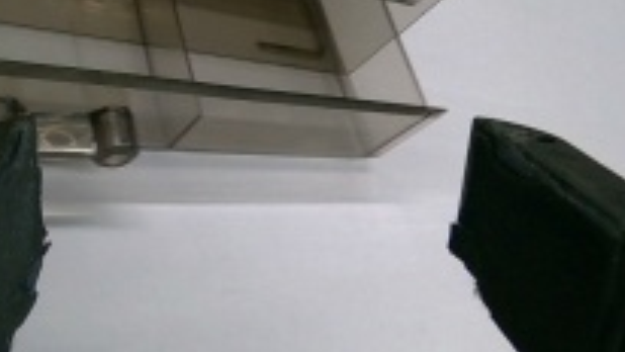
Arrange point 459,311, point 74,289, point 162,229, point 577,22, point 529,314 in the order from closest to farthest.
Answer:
point 529,314 < point 74,289 < point 162,229 < point 459,311 < point 577,22

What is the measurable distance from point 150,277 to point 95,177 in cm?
2.7

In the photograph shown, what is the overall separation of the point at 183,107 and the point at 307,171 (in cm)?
5.4

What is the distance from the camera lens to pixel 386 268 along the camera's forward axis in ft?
0.654

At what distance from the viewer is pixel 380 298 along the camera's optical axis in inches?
7.58

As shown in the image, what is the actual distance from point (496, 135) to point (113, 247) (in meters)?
0.086

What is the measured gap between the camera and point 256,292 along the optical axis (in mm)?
165

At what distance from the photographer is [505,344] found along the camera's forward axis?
0.721ft

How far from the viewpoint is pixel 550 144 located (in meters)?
0.100

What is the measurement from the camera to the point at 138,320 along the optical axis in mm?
140

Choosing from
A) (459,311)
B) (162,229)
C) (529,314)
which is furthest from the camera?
(459,311)

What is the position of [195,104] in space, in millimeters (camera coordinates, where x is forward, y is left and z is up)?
(153, 28, 17)

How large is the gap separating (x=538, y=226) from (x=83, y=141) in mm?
92

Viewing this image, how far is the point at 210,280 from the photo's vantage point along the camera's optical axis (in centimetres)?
15.7

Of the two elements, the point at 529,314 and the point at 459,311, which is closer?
the point at 529,314

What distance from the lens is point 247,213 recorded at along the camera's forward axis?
17.4cm

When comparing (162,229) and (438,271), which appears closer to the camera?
(162,229)

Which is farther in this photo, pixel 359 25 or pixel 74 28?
pixel 359 25

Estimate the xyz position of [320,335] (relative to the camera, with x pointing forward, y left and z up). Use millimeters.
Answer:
(172, -1, -41)

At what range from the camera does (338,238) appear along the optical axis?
0.192m

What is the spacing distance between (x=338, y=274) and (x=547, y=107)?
0.173 metres

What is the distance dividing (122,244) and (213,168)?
1.44 inches

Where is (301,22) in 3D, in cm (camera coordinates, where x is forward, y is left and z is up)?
(22.6, 0.4, 5.3)
